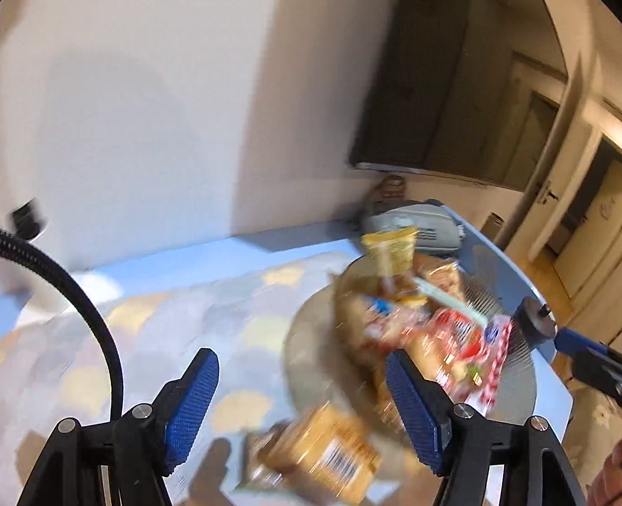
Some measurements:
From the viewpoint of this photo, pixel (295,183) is 415 mm away.
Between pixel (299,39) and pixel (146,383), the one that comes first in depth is pixel (146,383).
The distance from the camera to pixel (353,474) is 159 mm.
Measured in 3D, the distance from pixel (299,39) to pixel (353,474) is 427 mm.
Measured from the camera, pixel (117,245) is 301 mm away.
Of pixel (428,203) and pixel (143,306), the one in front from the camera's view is pixel (143,306).
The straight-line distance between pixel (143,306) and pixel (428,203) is 555 mm.
